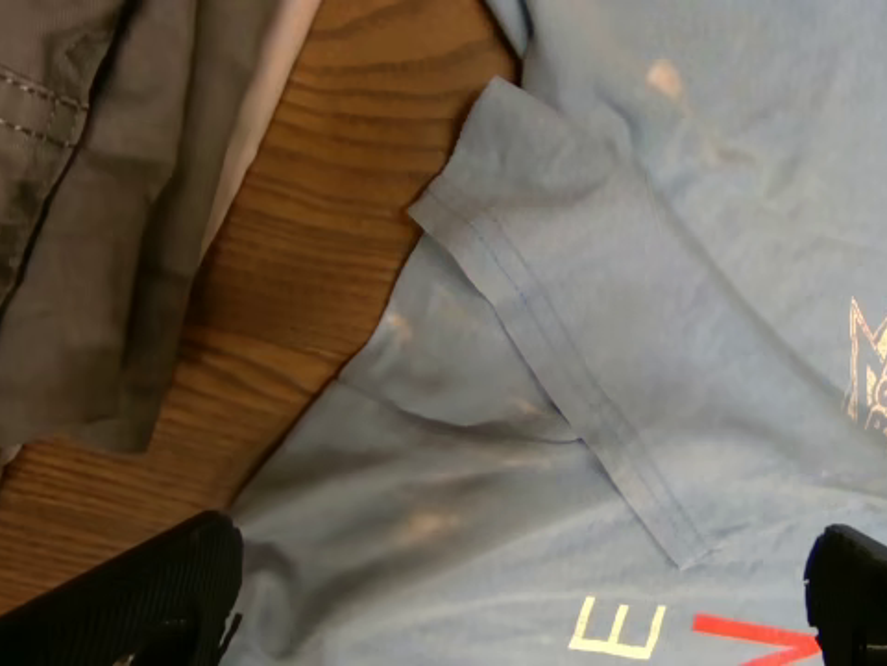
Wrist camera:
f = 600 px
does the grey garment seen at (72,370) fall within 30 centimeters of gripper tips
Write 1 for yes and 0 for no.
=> 1
